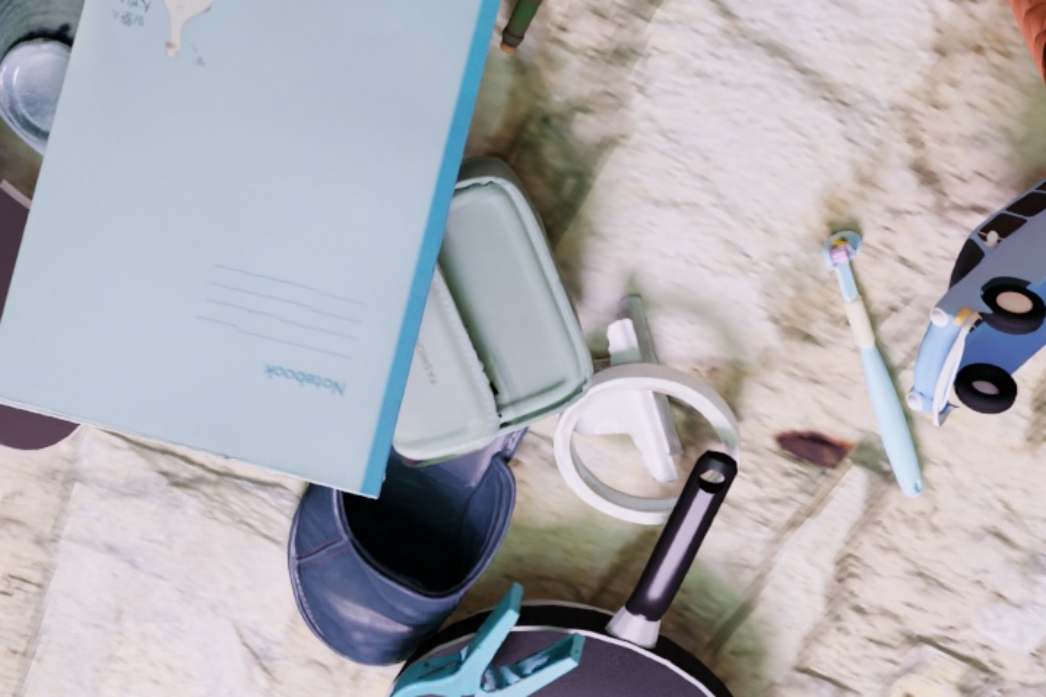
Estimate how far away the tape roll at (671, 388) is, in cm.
67.4
